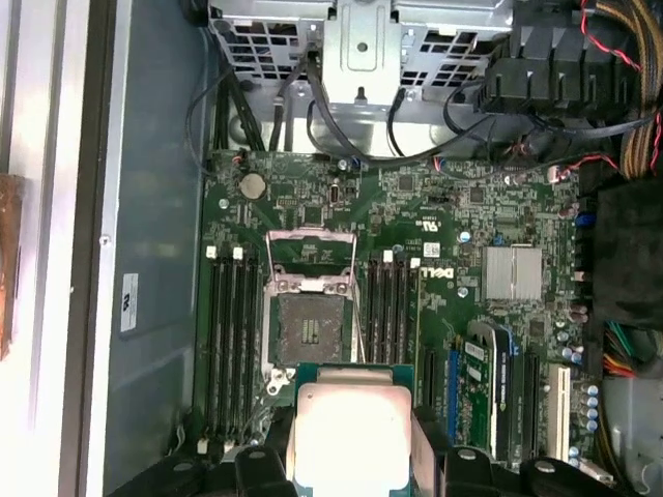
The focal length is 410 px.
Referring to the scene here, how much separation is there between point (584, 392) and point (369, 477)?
10.20 inches

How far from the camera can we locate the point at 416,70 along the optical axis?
1.042 feet

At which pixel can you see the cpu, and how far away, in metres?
[351,436], 0.147 metres

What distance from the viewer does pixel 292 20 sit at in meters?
0.258

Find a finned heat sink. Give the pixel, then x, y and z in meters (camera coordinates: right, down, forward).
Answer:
(513, 271), at (0.144, 0.015, 0.321)

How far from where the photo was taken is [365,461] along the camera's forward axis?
0.147 meters

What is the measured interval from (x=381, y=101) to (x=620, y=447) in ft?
1.040

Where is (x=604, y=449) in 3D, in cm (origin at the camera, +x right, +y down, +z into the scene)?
(21.8, 15.7, 32.3)

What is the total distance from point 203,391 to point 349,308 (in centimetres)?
13.3

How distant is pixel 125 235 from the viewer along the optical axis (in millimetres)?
209

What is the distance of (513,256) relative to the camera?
12.69 inches

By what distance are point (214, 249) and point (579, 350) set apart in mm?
295

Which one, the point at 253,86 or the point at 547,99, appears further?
the point at 253,86

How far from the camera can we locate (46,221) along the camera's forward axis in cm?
34.8

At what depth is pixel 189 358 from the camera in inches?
12.60

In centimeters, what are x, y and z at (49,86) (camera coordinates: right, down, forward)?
(-24.3, -14.4, 35.2)

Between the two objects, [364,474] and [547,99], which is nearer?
[364,474]

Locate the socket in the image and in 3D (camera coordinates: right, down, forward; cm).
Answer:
(312, 322), at (-1.3, 5.5, 32.5)

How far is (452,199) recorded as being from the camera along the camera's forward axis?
1.089 ft

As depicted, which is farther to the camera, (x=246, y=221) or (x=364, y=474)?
(x=246, y=221)
